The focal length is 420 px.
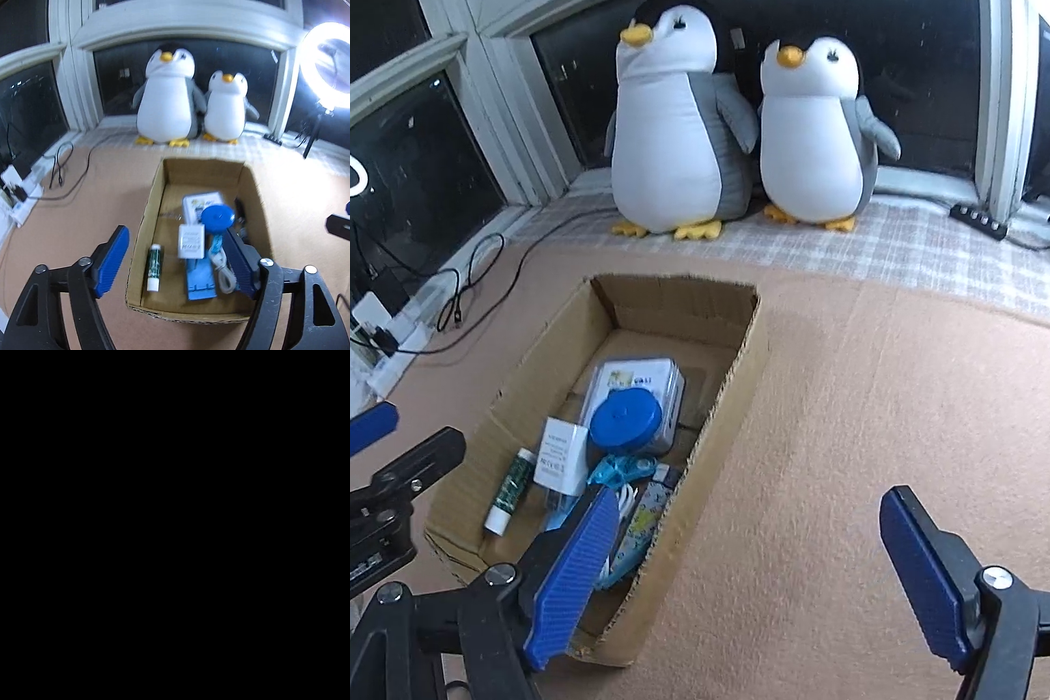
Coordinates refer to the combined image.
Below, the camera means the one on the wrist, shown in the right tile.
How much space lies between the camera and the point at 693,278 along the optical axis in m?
0.319

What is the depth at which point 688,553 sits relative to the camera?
24.5cm

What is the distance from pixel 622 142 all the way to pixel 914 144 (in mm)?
353

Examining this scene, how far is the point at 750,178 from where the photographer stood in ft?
1.531

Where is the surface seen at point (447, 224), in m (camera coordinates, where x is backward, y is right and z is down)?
(-0.613, -0.442, -0.221)

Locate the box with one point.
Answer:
(732, 424)

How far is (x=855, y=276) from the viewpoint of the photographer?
1.224 feet

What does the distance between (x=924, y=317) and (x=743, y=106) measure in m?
0.291

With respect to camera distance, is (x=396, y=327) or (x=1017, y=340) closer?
(x=1017, y=340)

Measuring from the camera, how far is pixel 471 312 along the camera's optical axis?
53.4 centimetres

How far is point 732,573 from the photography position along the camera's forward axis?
9.02 inches

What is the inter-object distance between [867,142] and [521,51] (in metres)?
0.569

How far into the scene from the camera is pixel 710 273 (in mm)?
432

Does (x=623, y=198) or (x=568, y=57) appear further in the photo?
(x=568, y=57)

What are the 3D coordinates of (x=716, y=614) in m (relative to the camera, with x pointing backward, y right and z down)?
(-0.214, 0.006, 0.155)

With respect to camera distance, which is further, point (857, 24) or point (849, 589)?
point (857, 24)

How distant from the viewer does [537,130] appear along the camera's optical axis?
0.627m

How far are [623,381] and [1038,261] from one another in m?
0.423
